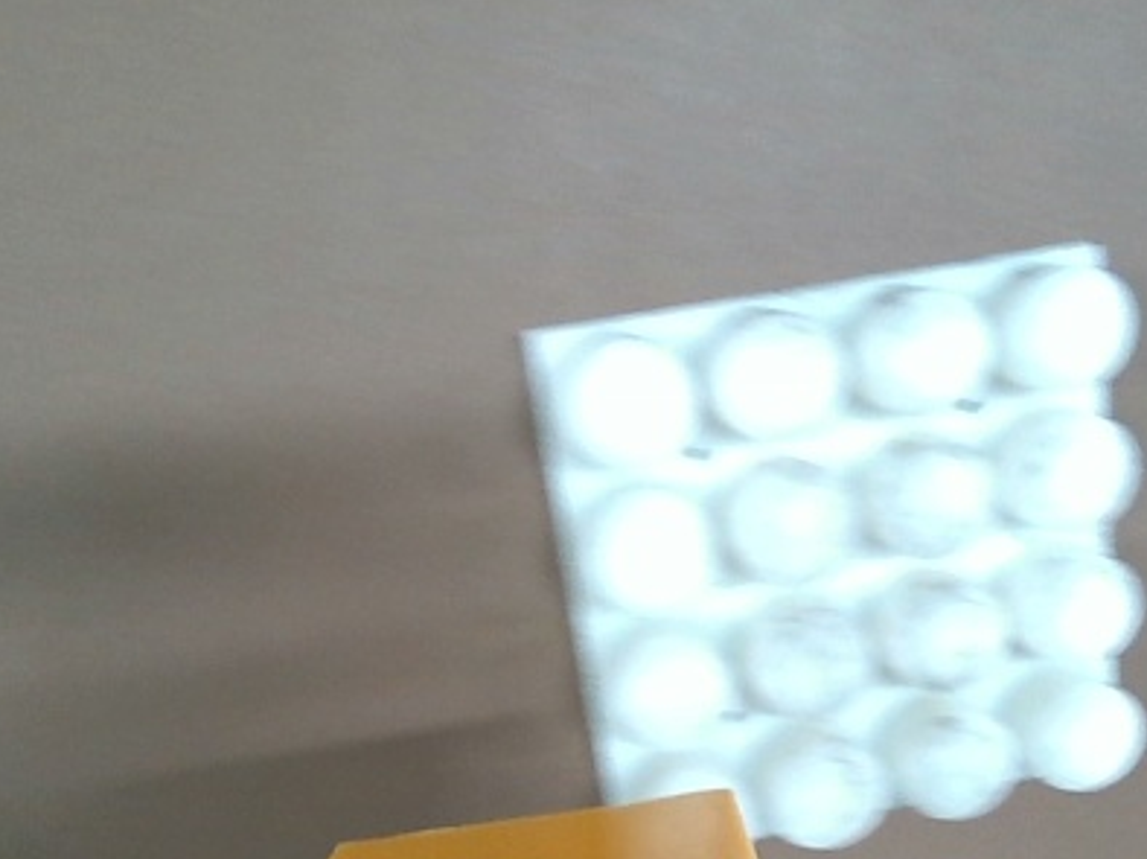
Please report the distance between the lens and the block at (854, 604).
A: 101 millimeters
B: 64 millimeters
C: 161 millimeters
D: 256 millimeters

D

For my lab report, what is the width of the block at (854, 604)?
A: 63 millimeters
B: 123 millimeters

B

